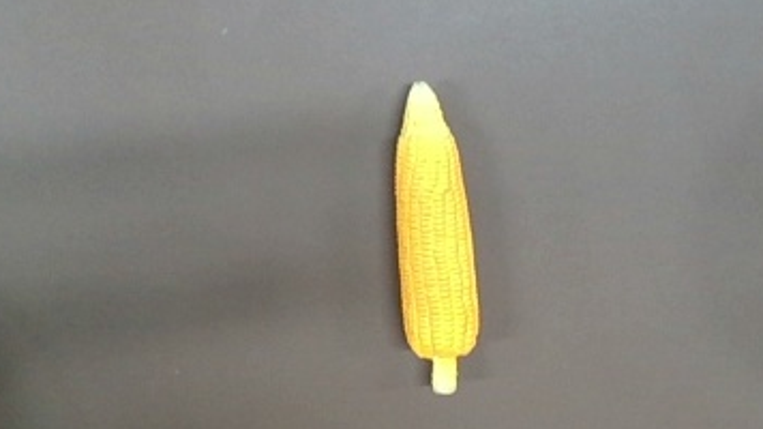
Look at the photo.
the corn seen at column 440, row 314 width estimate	4.6 cm
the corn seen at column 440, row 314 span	21.4 cm
